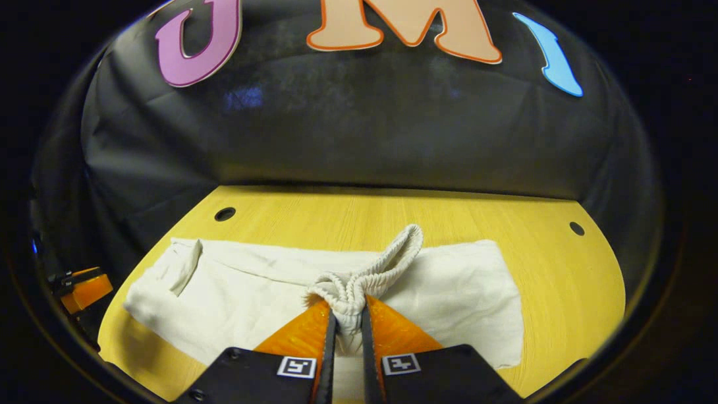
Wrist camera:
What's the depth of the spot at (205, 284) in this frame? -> 0.249 meters.
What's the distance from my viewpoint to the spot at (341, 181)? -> 0.456 meters.
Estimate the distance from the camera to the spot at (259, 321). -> 0.204 meters.
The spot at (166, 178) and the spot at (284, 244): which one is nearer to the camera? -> The spot at (284, 244).
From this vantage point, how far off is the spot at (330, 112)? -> 0.343 meters.
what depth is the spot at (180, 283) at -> 0.234 meters.
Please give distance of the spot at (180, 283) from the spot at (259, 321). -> 0.176 meters.
